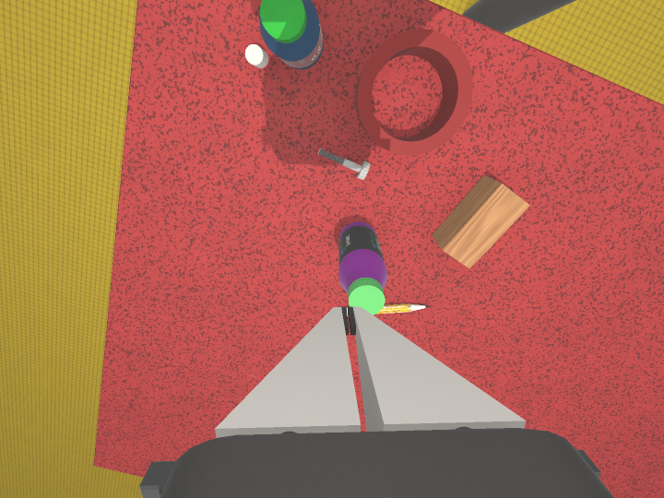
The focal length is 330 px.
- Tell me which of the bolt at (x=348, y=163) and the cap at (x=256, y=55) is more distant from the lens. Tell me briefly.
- The bolt, I'd say.
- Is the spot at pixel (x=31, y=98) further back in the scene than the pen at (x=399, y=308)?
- yes
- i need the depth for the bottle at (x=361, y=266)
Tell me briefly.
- 11.3 inches or so.
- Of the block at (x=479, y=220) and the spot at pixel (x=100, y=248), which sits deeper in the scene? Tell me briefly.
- The spot at pixel (x=100, y=248).
